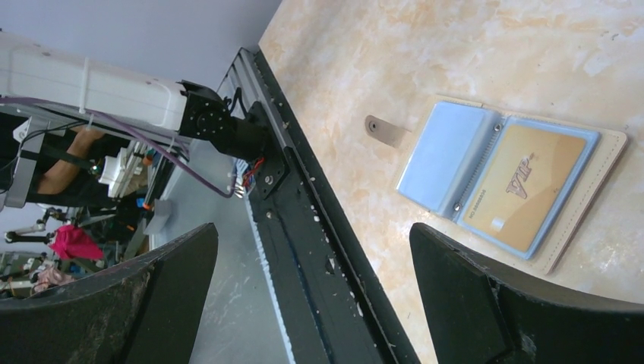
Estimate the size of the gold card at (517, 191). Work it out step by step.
Actual size ≈ 8.5 cm
Edge pixels: (494, 237), (548, 131)
Size in pixels = √((548 - 494)² + (237 - 131)²) = 119 px
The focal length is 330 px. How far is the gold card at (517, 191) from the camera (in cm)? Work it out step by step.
Distance = focal length · actual size / size in pixels = 330 · 8.5 / 119 = 23.6 cm
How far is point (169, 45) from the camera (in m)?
0.68
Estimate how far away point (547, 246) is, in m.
0.22
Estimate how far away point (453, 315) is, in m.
0.10
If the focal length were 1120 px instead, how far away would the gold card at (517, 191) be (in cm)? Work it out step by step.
Distance = focal length · actual size / size in pixels = 1120 · 8.5 / 119 = 80.0 cm
